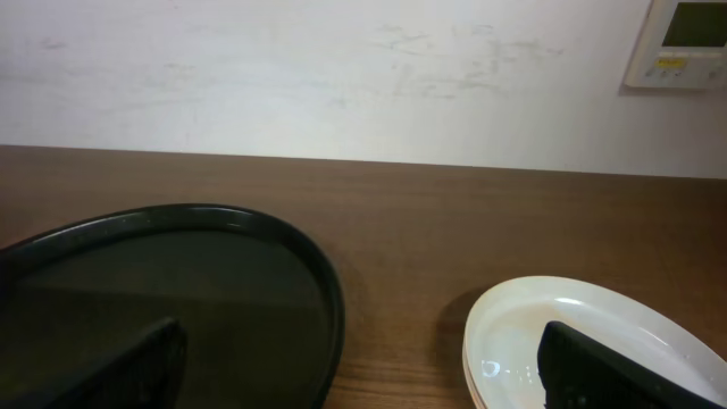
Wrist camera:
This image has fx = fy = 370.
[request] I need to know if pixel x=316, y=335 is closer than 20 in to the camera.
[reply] Yep.
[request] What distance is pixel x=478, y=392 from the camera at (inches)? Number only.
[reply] 9.3
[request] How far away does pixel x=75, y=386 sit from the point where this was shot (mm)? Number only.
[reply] 61
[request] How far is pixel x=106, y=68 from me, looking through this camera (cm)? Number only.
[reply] 58.6
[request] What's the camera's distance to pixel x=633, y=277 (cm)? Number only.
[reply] 37.5
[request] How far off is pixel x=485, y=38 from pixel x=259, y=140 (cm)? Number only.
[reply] 38.8
